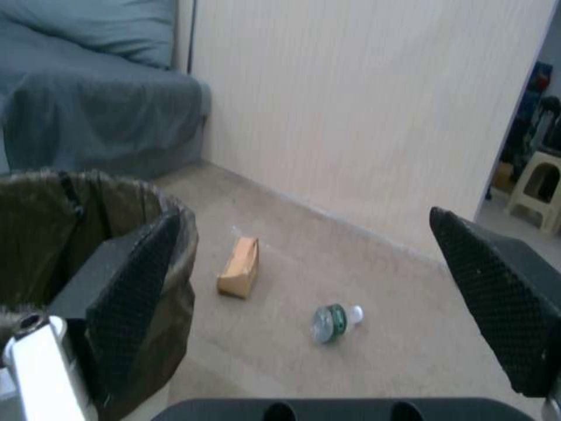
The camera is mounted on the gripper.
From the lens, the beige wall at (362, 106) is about 1.195 meters away.
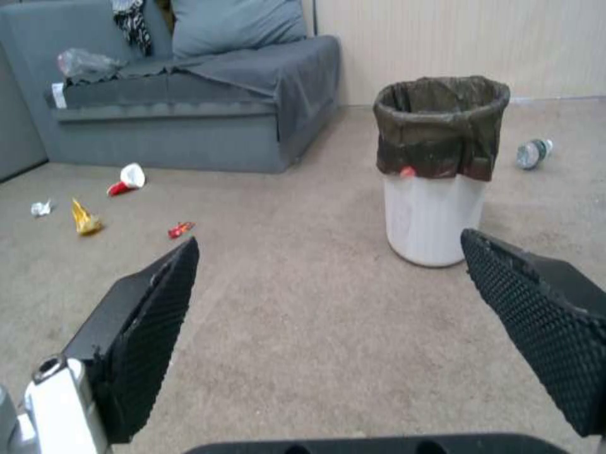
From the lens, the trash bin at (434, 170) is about 0.583 meters away.
